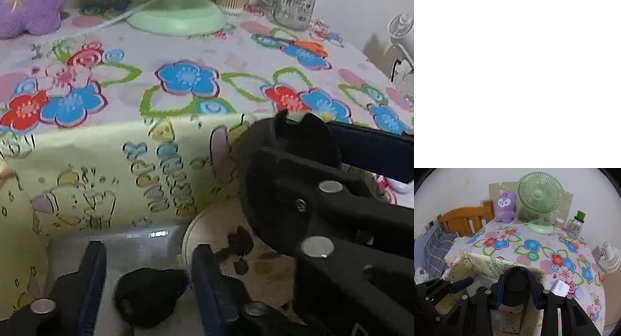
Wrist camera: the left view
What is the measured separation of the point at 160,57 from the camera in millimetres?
373

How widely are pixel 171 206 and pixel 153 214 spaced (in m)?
0.012

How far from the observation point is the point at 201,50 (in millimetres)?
401

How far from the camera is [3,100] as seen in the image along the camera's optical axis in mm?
281

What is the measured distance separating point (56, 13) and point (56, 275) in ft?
1.358

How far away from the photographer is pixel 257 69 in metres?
0.387

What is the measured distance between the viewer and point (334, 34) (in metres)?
0.563

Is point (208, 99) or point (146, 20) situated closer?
point (208, 99)

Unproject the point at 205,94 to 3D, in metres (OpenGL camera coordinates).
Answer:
(0.000, 0.081, -0.330)

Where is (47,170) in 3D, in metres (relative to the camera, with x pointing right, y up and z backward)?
(-0.078, -0.001, -0.134)

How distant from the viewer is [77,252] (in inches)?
6.99

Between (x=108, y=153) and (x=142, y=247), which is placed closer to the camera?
(x=108, y=153)

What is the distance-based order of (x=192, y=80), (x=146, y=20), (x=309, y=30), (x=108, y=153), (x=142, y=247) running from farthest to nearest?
(x=309, y=30) > (x=146, y=20) > (x=192, y=80) > (x=142, y=247) > (x=108, y=153)

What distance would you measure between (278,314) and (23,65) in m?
0.408

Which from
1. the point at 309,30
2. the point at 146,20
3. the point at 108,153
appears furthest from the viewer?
the point at 309,30

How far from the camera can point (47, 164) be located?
0.430 feet

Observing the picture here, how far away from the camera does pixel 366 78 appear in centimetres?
44.2

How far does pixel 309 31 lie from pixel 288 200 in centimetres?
55.0

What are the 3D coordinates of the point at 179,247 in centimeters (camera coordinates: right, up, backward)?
(-1.7, -5.3, -19.4)

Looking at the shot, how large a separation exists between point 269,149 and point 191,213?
0.086 metres

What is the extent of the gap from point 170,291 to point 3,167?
101mm

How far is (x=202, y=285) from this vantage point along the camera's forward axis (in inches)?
3.67
